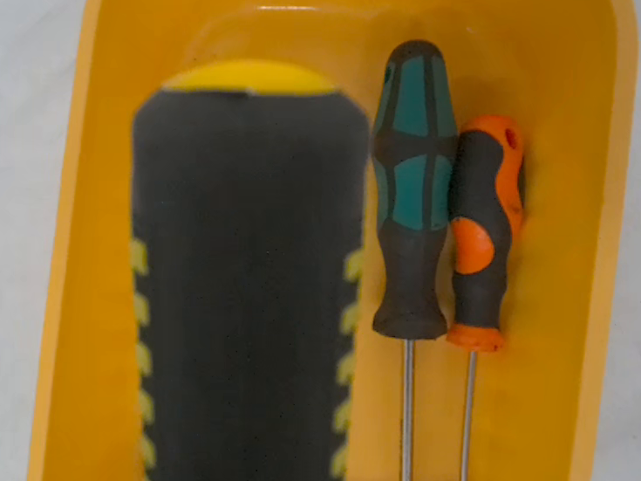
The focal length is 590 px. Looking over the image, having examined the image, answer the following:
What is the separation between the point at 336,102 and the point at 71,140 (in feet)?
0.49

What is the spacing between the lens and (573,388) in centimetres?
18.2

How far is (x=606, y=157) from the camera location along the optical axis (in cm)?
18.1

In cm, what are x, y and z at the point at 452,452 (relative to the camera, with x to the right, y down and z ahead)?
(4.9, 7.6, 23.2)

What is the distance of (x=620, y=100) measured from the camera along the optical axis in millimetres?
181

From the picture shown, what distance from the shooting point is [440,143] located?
8.20 inches

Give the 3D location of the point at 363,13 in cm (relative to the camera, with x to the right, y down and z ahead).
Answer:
(1.5, -8.4, 24.2)

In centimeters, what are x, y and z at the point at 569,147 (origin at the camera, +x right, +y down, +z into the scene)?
(7.9, -2.8, 20.3)

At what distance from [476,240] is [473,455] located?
0.08 metres

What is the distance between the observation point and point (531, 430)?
0.21 m

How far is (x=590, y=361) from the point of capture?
17.9 cm

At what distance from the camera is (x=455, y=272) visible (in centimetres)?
22.3

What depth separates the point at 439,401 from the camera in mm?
233

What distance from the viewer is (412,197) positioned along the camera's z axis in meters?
0.21

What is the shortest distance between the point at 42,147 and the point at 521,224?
0.651 ft
